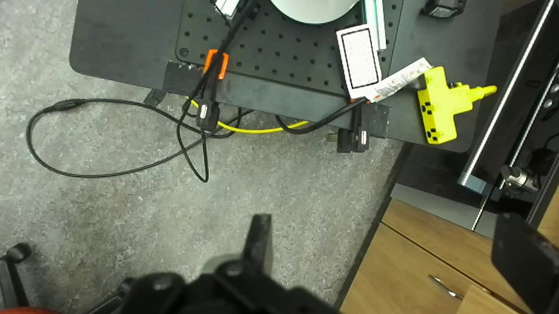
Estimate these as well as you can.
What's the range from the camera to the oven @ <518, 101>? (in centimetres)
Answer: 78.2 centimetres.
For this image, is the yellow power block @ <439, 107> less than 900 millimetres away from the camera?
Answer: Yes.
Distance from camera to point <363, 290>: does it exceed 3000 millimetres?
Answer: No.
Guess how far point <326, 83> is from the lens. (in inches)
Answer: 24.0 inches.
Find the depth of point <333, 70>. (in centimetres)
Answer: 60.9 centimetres.
